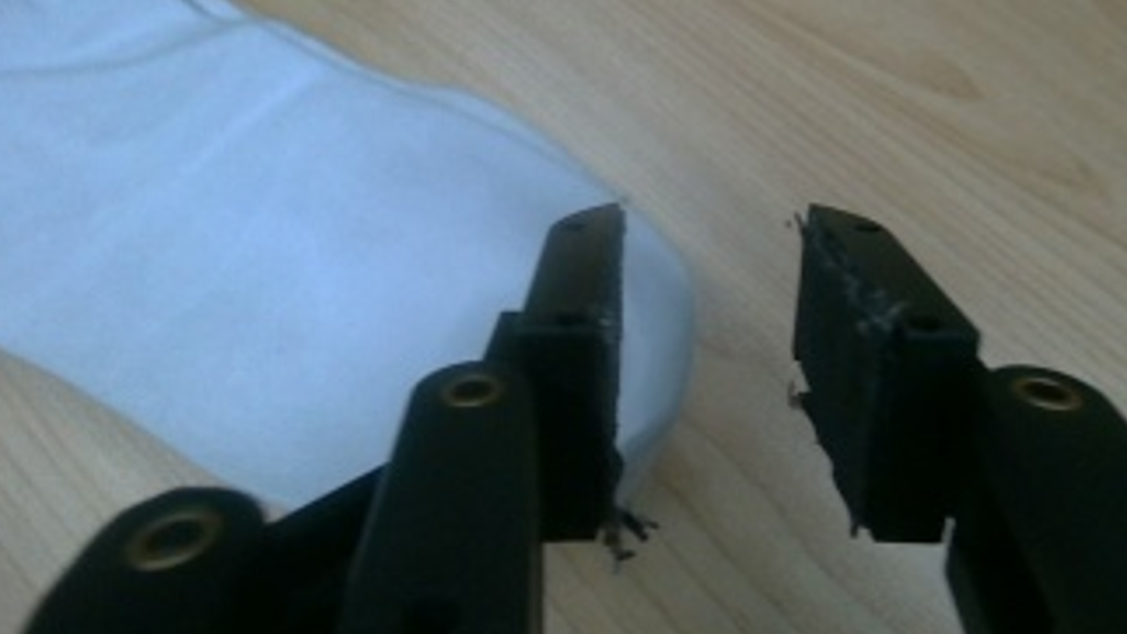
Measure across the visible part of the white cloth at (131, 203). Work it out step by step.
Physical size ≈ 8.9 cm
Opposite edges: (34, 360), (249, 15)
Apparent size = √((249 - 34)² + (360 - 15)²) = 407 px
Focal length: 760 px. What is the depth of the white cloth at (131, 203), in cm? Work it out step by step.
Distance = focal length × physical size / apparent size = 760 × 8.9 / 407 = 16.6 cm
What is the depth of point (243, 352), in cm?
15.4
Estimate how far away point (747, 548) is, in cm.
14.7
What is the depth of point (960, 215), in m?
0.179
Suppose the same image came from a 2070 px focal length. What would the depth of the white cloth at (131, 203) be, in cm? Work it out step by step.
Distance = focal length × physical size / apparent size = 2070 × 8.9 / 407 = 45.3 cm
